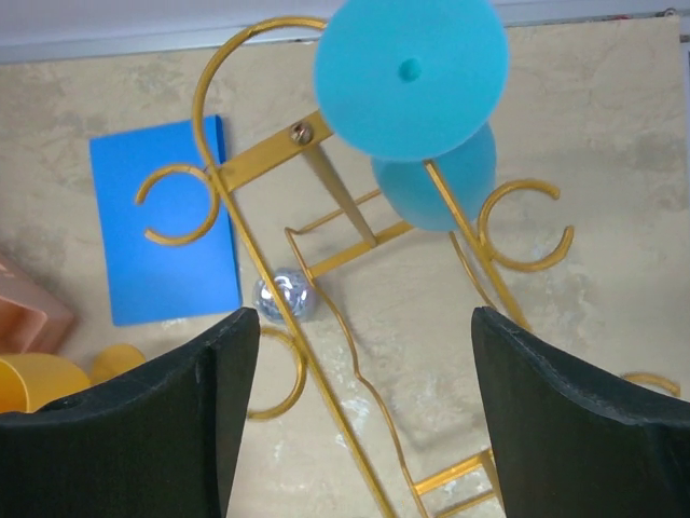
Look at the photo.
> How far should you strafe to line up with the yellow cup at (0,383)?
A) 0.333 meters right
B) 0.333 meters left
B) 0.333 meters left
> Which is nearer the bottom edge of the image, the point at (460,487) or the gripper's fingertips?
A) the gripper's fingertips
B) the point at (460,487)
B) the point at (460,487)
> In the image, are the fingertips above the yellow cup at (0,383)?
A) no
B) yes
B) yes
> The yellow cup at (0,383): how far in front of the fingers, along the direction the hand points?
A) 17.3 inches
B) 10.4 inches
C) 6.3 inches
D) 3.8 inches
D) 3.8 inches
